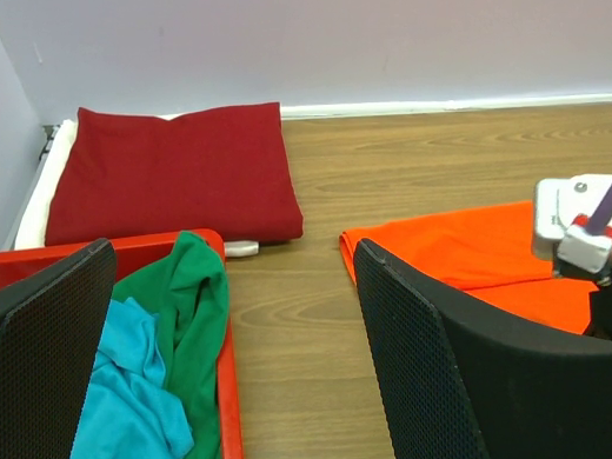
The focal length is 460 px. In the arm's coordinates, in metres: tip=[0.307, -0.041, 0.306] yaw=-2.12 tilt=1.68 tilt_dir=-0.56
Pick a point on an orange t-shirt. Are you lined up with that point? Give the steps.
Orange t-shirt: at (477, 251)
Going straight down, the gripper lands: below the image
Offset right in the image ≈ 0.233 m
Offset up in the image ≈ 0.211 m
Image right, in the arm's axes = (cos(yaw), sin(yaw)) = (cos(-2.12), sin(-2.12)) = (-0.522, -0.853)
Image up, in the arm's axes = (-sin(yaw), cos(yaw)) = (0.853, -0.522)
Move = offset right · image right + offset up · image up = 0.233 · (-0.522, -0.853) + 0.211 · (0.853, -0.522) = (0.058, -0.309) m
New position = tip + move = (0.307, -0.041) + (0.058, -0.309) = (0.365, -0.350) m
Distance to move = √(0.058² + (-0.309)²) = 0.314 m
Lined up (within 0.02 m)? 0.314 ≥ 0.02, so no
